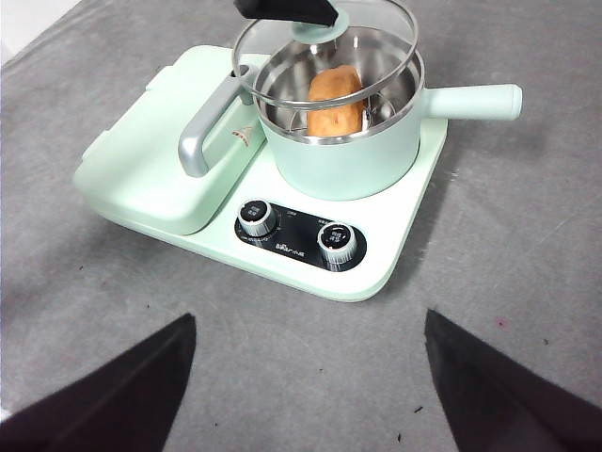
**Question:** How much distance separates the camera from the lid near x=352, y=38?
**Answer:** About 38 centimeters

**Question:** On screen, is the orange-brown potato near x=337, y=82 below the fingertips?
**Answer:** No

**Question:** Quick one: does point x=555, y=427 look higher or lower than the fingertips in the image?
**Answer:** Lower

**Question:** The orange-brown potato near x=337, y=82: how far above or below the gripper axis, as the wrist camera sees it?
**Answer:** Up by 5 centimeters

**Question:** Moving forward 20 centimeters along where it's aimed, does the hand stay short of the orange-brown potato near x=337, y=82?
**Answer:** Yes

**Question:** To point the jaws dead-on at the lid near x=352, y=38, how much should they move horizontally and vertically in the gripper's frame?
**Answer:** Right by 4 centimeters, up by 9 centimeters

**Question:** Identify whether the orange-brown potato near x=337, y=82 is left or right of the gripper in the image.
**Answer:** Right

